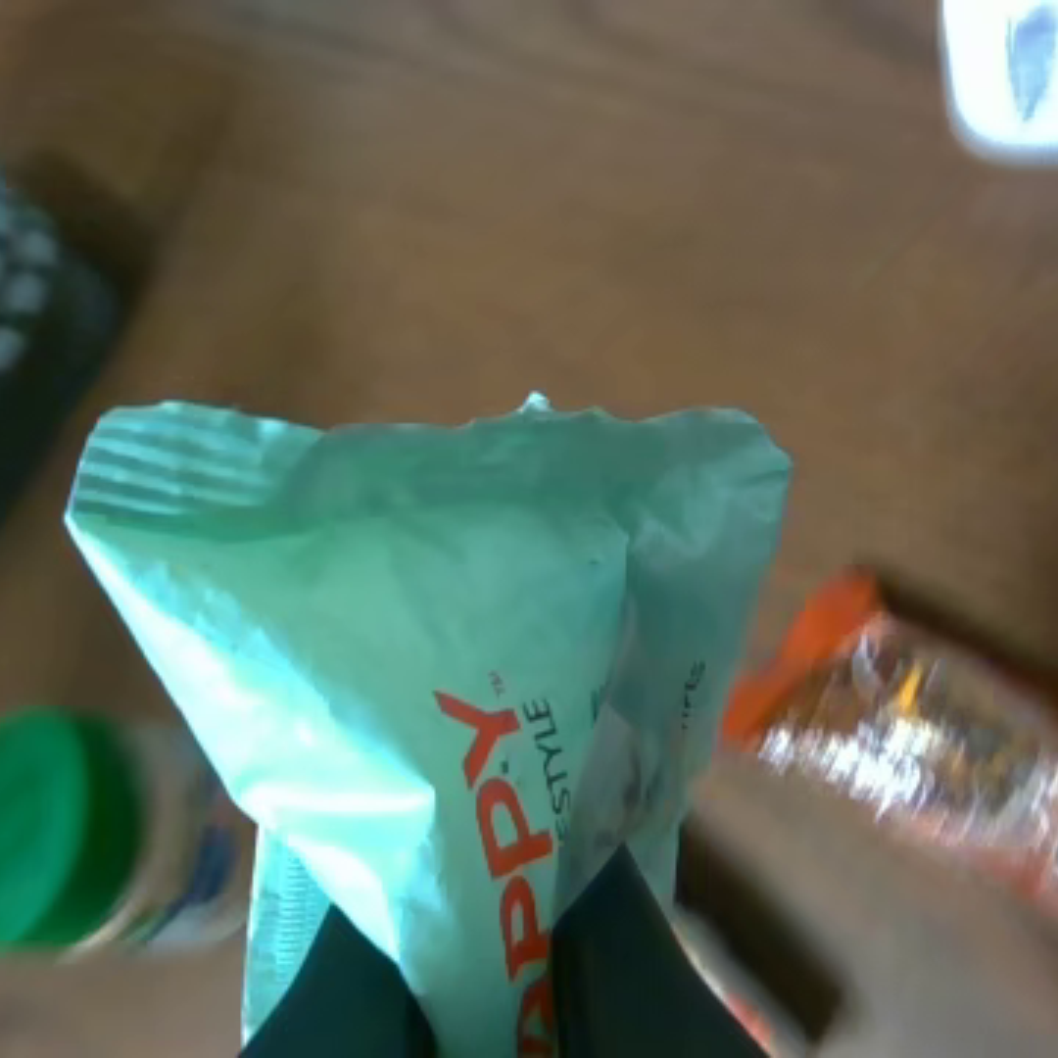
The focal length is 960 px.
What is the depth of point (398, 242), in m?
0.371
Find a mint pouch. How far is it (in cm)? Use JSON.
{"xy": [433, 603], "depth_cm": 7.6}
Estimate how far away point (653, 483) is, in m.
0.090
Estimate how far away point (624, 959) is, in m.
0.062
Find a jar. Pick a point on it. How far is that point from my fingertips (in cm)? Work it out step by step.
Where the fingertips would meet: at (465, 875), depth ≈ 9.5 cm
Jar: at (95, 841), depth ≈ 24.9 cm
Forward = object depth − fingertip depth = 24.9 − 9.5 = 15.4 cm
Right of the fingertips ≈ -9.7 cm
Down from the fingertips ≈ 4.8 cm
Distance = √(forward² + right² + down²) = √(15.4² + (-9.7)² + 4.8²) = 18.8 cm
